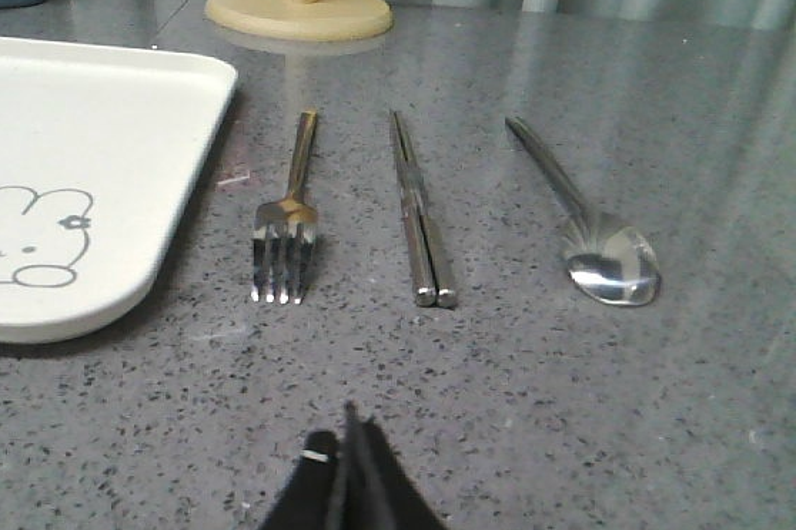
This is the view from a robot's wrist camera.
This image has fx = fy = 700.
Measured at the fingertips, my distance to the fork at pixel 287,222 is one hundred fifty-one millimetres.
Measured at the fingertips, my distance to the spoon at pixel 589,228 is two hundred seventeen millimetres.
